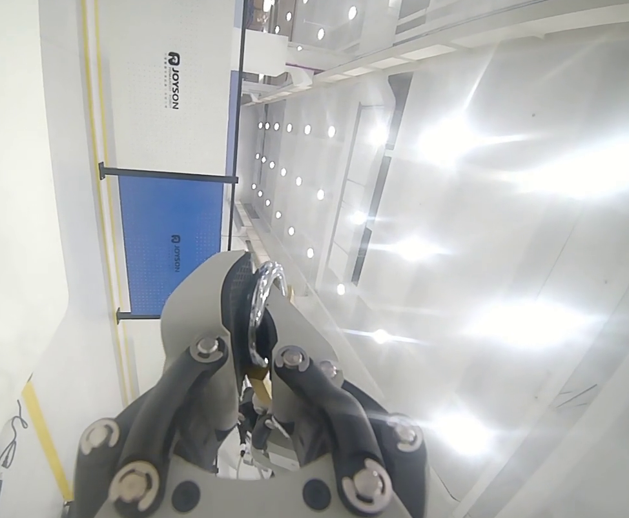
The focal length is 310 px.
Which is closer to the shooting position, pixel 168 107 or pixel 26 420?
pixel 26 420

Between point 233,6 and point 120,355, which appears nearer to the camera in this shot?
point 233,6

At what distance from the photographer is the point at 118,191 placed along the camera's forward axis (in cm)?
258.1

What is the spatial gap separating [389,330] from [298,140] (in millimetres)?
5027

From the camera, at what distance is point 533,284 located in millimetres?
3619

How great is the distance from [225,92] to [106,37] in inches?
38.15

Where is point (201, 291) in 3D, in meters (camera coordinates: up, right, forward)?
(-0.012, -0.040, 0.105)

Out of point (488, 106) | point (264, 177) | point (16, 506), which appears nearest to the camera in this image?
point (16, 506)

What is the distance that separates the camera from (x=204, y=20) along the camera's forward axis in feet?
7.608

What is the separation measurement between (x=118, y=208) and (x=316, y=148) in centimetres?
539.7

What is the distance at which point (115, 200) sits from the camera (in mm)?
2599

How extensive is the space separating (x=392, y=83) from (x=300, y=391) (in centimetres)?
666.7

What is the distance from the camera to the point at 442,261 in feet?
15.099

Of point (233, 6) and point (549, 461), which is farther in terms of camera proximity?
point (549, 461)

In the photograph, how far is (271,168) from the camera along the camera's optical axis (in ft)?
28.393

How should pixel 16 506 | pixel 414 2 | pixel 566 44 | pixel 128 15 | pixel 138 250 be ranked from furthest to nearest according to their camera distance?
pixel 414 2
pixel 566 44
pixel 138 250
pixel 128 15
pixel 16 506

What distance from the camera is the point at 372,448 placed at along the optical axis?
0.067 metres

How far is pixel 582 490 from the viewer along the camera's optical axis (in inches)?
119.23

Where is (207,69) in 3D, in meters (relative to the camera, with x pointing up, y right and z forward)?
(1.534, -0.856, 2.462)

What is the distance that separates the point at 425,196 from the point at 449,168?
19.39 inches

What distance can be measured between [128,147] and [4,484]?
246.9cm

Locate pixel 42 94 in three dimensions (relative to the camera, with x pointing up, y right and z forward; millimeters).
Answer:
(203, -326, 326)

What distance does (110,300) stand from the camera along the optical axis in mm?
2806
